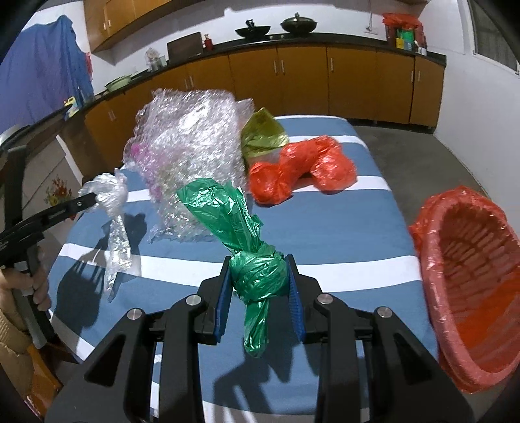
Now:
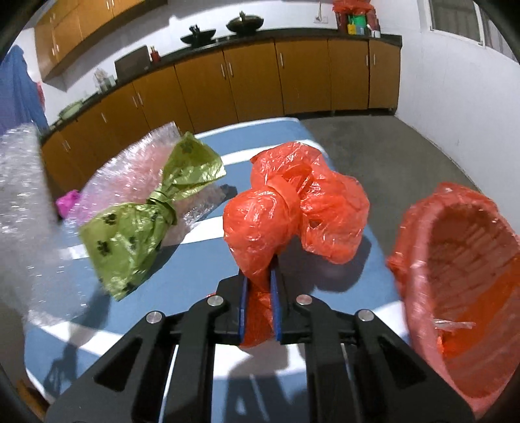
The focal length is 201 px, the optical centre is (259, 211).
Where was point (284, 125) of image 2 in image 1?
[334, 121]
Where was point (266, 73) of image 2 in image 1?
[316, 75]
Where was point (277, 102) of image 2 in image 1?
[323, 104]
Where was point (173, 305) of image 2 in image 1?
hidden
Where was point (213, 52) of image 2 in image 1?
[267, 47]
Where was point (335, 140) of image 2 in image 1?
[374, 149]
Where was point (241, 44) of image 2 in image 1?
[294, 44]
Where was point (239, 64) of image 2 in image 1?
[291, 63]
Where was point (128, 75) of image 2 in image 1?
[180, 58]
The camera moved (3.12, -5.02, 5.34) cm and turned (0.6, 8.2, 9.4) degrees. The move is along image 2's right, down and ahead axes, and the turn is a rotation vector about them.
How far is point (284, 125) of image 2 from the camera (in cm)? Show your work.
Match in image 1: (334, 121)
Lens distortion: too large to triangulate
Depth by eye: about 36.0 cm
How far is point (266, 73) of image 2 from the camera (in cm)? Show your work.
Match in image 1: (316, 75)
Lens distortion: too large to triangulate
Depth by eye: about 123.9 cm
